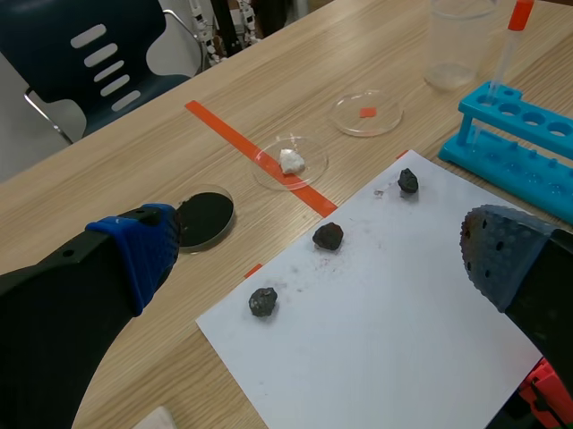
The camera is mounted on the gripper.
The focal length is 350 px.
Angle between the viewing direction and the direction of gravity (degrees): 40
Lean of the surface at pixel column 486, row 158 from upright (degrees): 89
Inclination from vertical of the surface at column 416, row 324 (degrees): 89
